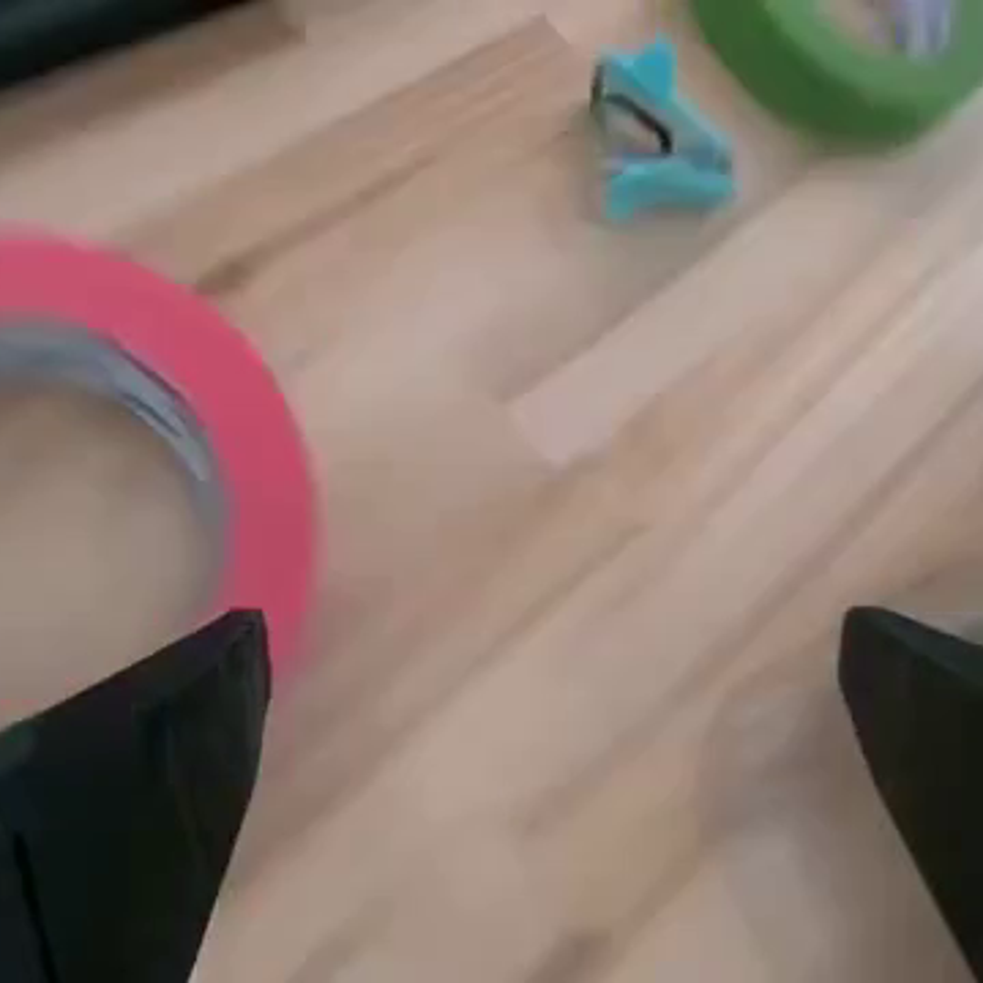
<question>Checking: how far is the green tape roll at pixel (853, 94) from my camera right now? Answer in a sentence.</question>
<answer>From the viewpoint of this photo, the green tape roll at pixel (853, 94) is 0.292 m away.</answer>
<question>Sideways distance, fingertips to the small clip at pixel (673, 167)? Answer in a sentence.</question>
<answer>For the fingers to line up with the small clip at pixel (673, 167), the hand should shift 0.044 m to the right.</answer>
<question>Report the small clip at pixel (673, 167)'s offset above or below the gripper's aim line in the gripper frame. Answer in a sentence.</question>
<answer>In the end effector's frame, the vertical correction needed to align with the small clip at pixel (673, 167) is 0.059 m up.</answer>
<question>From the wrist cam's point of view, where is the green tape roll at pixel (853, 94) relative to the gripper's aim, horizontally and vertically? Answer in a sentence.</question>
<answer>The lateral and vertical move bringing the gripper in line with the green tape roll at pixel (853, 94) is 0.111 m to the right and 0.083 m up.</answer>
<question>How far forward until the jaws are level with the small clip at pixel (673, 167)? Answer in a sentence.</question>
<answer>In the gripper's forward direction, the gap from the tips to the small clip at pixel (673, 167) measures 0.183 m.</answer>
